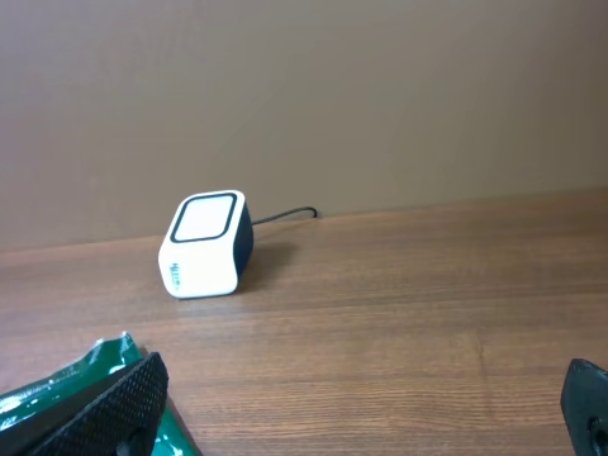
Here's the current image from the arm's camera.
gripper tip distance to the teal packet:
0.391 metres.
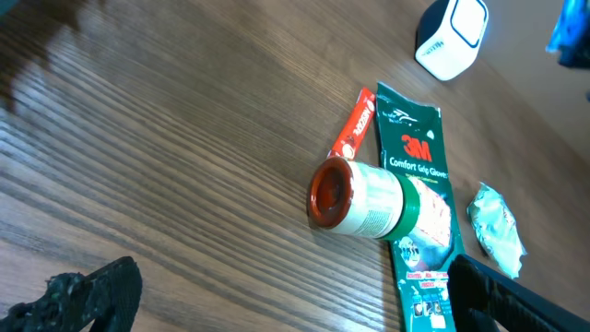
gripper tip distance to the teal packet at (408, 119):
0.352 metres.
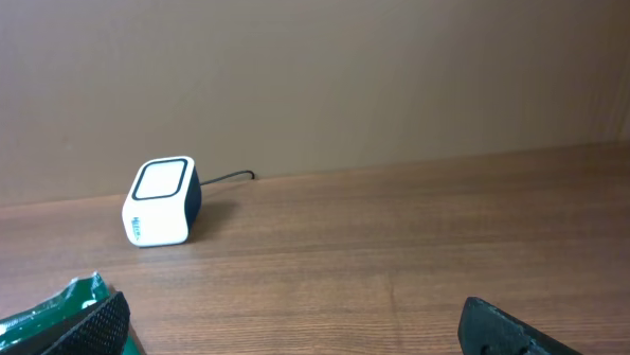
gripper tip distance to the teal packet:
0.390 metres.
